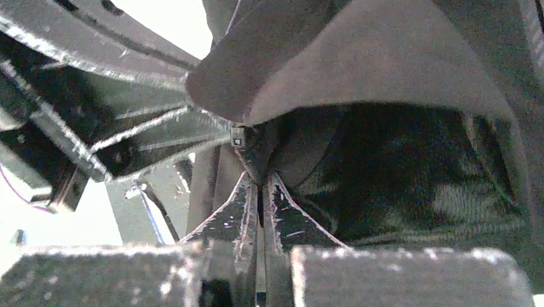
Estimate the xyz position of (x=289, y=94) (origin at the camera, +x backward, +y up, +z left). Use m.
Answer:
(-0.111, 0.018, -0.005)

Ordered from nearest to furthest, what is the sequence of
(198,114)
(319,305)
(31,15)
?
(319,305) → (31,15) → (198,114)

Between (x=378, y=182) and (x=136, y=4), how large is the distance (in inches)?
22.92

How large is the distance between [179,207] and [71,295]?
1.197ft

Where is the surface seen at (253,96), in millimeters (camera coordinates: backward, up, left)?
(-120, 18, 6)

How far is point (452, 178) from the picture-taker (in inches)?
8.16

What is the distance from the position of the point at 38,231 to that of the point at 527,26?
29.45 inches

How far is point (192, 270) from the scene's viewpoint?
3.5 cm

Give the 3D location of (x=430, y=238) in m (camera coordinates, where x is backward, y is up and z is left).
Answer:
(-0.210, -0.046, -0.087)

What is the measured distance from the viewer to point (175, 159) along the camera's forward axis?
0.17m

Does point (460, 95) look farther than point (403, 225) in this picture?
No

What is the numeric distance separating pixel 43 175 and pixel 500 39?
0.24 metres

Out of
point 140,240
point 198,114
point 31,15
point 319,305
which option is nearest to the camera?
point 319,305

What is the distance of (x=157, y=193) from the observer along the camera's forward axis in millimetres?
422

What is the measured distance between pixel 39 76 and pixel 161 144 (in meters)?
0.06

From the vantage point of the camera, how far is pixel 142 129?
0.15 meters

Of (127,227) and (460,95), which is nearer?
(460,95)

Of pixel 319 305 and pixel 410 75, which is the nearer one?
pixel 319 305

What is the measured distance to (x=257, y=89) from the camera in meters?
0.12

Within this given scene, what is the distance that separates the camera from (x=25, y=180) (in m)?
0.15

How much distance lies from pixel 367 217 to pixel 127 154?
14.5 centimetres

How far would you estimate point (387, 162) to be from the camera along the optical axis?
9.21 inches

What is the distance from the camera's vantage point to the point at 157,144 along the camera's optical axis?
170 mm
